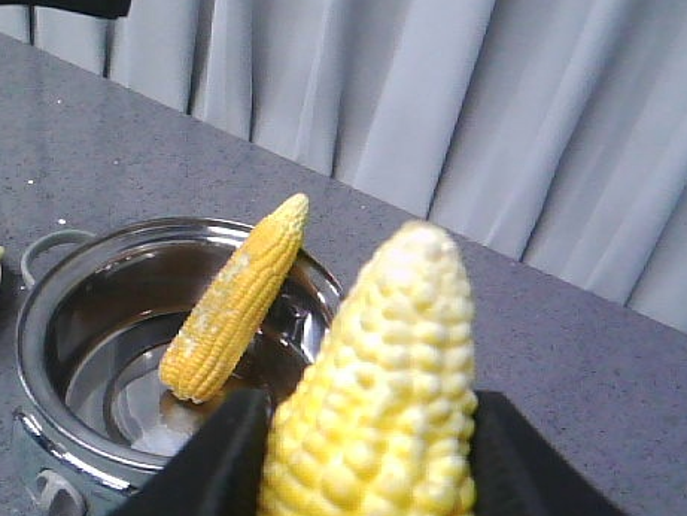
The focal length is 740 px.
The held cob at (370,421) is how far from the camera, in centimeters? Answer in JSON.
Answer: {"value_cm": 10.1}
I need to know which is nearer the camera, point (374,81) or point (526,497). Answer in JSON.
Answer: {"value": "point (526,497)"}
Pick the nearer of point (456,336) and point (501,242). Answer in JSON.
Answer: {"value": "point (456,336)"}
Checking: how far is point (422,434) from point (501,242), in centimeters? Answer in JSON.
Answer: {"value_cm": 78.5}
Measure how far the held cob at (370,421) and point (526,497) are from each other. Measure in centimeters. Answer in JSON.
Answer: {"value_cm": 2.4}
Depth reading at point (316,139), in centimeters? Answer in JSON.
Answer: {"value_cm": 89.6}
